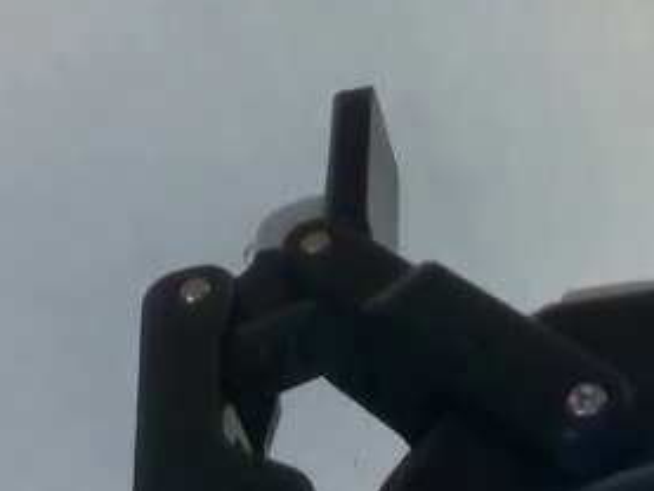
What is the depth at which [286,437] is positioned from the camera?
62.0cm

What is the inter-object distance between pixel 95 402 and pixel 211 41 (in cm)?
19.1

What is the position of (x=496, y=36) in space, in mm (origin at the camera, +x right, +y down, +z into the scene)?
(57, -70, 481)

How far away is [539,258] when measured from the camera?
0.539 meters

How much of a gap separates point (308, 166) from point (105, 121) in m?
0.074

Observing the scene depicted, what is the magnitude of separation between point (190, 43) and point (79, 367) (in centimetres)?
17.0

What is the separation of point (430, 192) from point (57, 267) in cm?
15.2

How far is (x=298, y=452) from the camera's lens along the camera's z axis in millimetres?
623

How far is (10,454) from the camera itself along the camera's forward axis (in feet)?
2.111

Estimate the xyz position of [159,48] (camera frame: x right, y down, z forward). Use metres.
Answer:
(-0.057, -0.068, 0.499)

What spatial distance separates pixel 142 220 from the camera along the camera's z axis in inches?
21.62

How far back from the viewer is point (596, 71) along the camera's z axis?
0.484 meters

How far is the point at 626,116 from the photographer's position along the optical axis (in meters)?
0.495

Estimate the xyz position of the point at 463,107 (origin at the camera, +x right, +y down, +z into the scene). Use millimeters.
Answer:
(48, -48, 500)

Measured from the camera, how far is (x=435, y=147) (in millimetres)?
512

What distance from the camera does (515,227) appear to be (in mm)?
531
